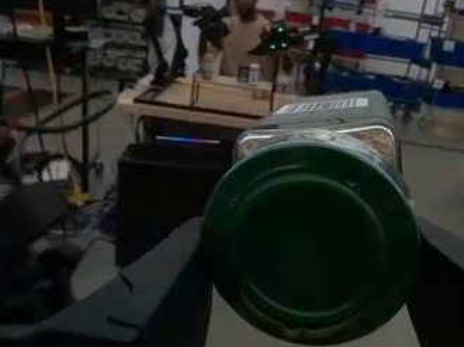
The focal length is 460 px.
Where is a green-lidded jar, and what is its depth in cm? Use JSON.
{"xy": [310, 226], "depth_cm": 8.8}
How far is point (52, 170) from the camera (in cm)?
259.8
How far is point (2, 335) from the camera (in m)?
0.035
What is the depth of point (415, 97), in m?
5.340
